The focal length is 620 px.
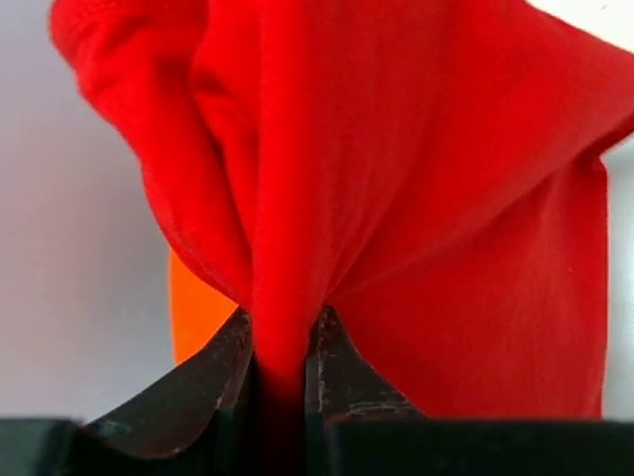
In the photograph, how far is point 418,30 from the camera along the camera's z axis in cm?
15.2

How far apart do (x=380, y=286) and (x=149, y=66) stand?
74 mm

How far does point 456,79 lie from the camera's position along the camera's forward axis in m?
0.164

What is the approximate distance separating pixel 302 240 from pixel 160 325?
0.415 m

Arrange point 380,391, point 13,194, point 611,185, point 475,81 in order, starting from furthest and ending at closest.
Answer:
point 13,194 > point 611,185 > point 475,81 > point 380,391

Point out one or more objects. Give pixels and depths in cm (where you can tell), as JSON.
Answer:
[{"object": "orange t-shirt", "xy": [199, 322]}, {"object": "red t-shirt", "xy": [418, 148], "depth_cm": 15.3}]

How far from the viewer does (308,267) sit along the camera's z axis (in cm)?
10.8

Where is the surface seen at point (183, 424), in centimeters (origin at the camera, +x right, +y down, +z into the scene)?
(-1.7, 2.3, 7.7)

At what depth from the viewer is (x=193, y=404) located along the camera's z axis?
0.085 metres

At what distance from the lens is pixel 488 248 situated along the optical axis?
0.187 m

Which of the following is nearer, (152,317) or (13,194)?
(13,194)

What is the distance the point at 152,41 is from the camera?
0.450 ft

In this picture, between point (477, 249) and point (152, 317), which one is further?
point (152, 317)

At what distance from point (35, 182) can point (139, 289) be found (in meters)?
0.116

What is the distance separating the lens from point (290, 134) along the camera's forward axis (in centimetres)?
10.8

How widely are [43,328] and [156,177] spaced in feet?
1.065

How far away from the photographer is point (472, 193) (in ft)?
0.540

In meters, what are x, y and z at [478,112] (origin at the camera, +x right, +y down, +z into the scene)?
(0.043, -0.034, 0.167)
